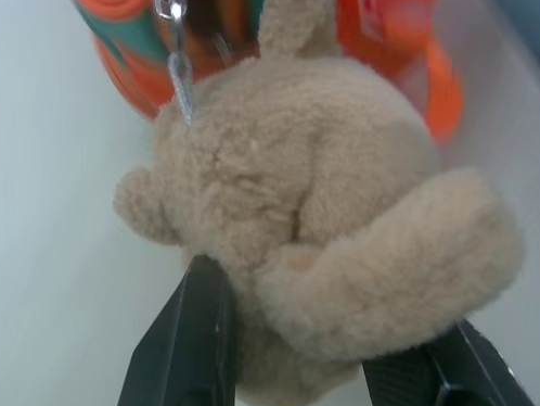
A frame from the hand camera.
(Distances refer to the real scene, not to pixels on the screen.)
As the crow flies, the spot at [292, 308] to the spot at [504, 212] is 3.4 centimetres.
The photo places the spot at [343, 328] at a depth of 6.1 centimetres.
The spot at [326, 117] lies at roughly 8.2 centimetres from the camera.
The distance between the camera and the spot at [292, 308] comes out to 6.7 centimetres.
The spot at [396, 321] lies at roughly 5.9 centimetres from the camera.
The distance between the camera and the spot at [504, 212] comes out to 6.1 centimetres.
